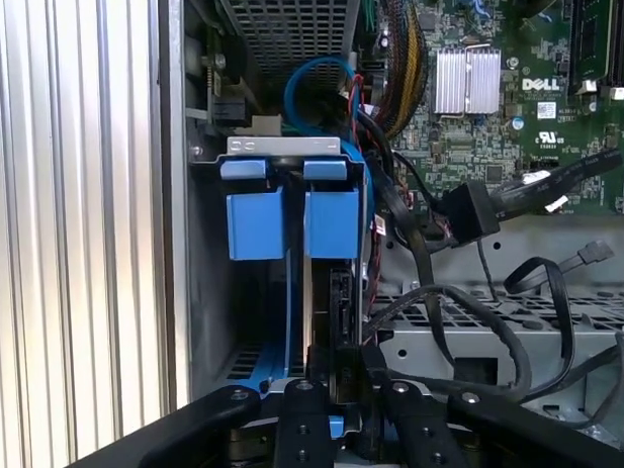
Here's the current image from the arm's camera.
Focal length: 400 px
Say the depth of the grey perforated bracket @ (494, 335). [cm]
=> It's 21.5 cm away.
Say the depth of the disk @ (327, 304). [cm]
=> It's 16.5 cm away.
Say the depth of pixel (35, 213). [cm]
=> It's 31.8 cm away.
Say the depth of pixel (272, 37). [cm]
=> It's 18.1 cm away.
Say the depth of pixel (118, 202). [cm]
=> It's 31.8 cm away.
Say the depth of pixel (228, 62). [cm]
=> It's 17.8 cm away.
